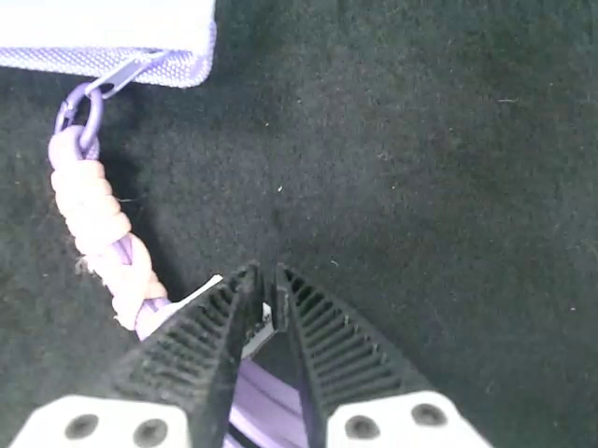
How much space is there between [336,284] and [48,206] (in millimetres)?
105

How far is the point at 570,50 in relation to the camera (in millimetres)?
161

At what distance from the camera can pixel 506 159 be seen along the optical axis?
0.157 meters

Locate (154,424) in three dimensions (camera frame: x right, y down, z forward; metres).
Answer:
(-0.025, 0.036, 0.075)

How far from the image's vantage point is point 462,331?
0.150 metres

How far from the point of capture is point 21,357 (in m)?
0.145

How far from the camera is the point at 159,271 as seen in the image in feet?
0.487

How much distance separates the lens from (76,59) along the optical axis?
143 mm

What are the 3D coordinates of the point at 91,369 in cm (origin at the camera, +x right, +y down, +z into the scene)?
(-7.0, 5.2, 14.6)

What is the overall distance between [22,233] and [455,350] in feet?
0.514

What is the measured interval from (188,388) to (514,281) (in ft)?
0.403

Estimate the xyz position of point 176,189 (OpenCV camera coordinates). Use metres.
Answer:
(-0.042, -0.010, 0.150)

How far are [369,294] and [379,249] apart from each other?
1.6 centimetres

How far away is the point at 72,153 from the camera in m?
0.137

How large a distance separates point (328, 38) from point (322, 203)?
6.1 cm

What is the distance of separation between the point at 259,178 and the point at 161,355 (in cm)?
7.5

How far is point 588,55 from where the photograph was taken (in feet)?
0.524

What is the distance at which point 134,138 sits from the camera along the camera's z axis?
0.151 m
